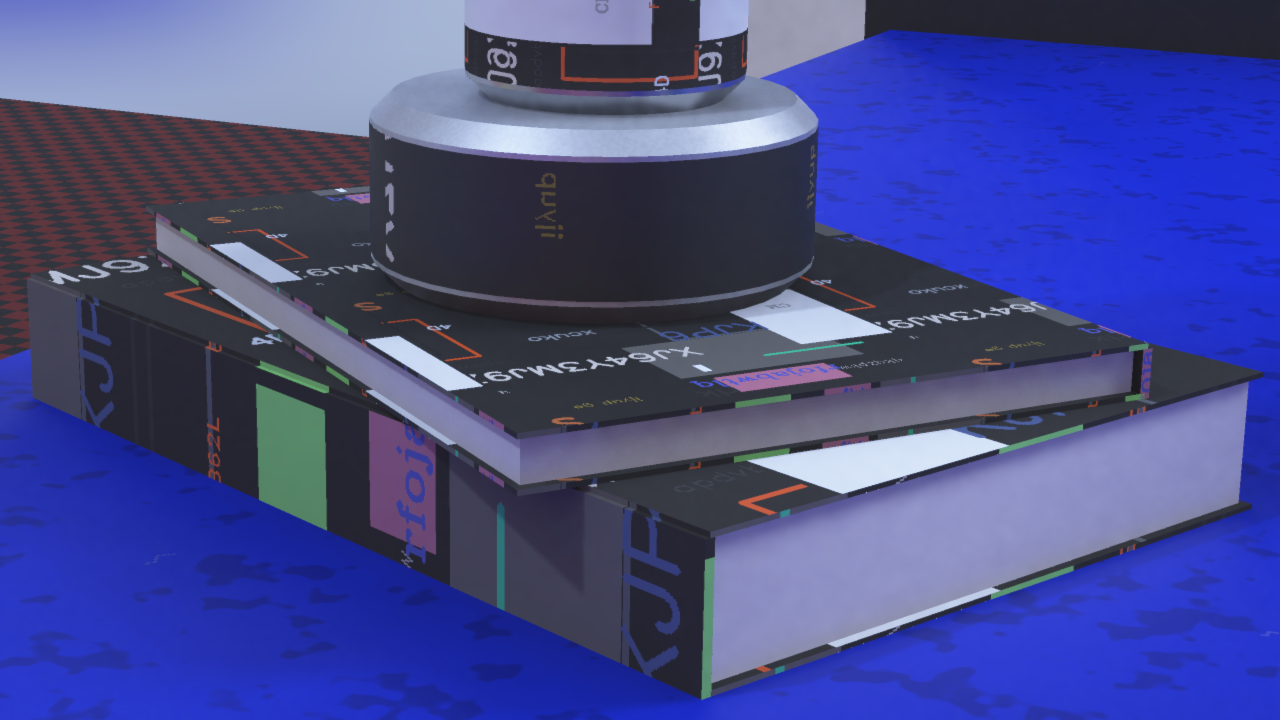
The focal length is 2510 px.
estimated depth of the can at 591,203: 438 mm.
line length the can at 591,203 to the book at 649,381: 41 mm.
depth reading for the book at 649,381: 413 mm.
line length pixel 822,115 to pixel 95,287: 408 mm.
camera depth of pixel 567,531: 397 mm.
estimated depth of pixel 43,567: 429 mm.
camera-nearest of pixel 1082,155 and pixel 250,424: Pixel 250,424.
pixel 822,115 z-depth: 871 mm.
